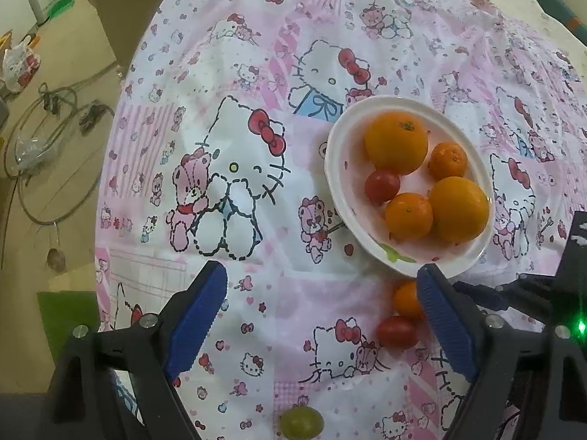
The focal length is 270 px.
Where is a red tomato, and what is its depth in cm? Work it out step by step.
Location: (383, 184)
Edges: (365, 193), (399, 177)
Apparent size = sqrt((399 - 365)^2 + (193 - 177)^2) = 38 px
True size: about 3.4 cm
Distance from the camera = focal length * true size / apparent size = 270 * 3.4 / 38 = 24.2 cm
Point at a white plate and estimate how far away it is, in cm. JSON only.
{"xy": [346, 166], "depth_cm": 25.1}
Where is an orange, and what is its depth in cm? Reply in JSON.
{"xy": [395, 137], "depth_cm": 22.9}
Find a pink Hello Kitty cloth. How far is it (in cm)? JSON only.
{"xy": [291, 25], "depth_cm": 30.7}
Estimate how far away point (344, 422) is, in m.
0.157
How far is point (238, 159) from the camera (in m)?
0.206
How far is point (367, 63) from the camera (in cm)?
31.4
